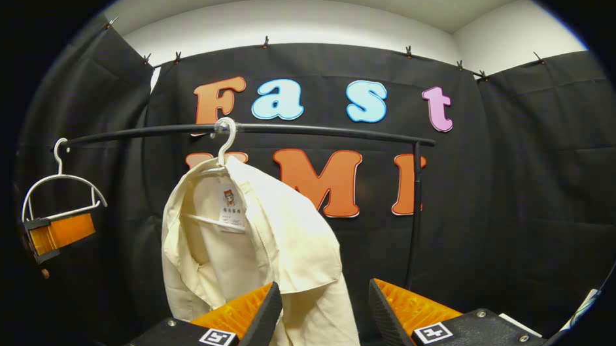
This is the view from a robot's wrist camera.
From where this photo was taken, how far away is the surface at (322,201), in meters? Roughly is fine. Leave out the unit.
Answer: 0.90
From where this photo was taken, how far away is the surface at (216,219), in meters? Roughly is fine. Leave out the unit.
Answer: 0.35
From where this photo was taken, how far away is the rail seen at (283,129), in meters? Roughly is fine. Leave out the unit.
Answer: 0.37
